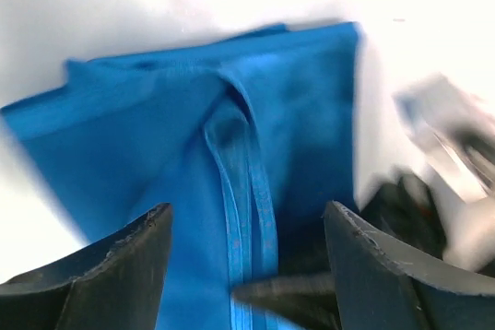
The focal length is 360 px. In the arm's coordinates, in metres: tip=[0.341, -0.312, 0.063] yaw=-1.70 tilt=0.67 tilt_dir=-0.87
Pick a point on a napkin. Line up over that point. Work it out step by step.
Napkin: pixel (166, 119)
Spot straight below the gripper: (208, 170)
Offset right in the image ≈ -0.019 m
Offset up in the image ≈ 0.030 m
Image right, in the arm's axes = (cos(yaw), sin(yaw)) = (cos(-1.70), sin(-1.70)) = (-0.129, -0.992)
Image up, in the arm's axes = (-sin(yaw), cos(yaw)) = (0.992, -0.129)
Move = offset right * image right + offset up * image up = -0.019 * (-0.129, -0.992) + 0.030 * (0.992, -0.129) = (0.032, 0.015) m
Goal = tip + move = (0.341, -0.312) + (0.032, 0.015) = (0.373, -0.297) m
Distance to move = sqrt(0.032^2 + 0.015^2) = 0.035 m
Already lined up (within 0.02 m)? 0.035 >= 0.02, so no
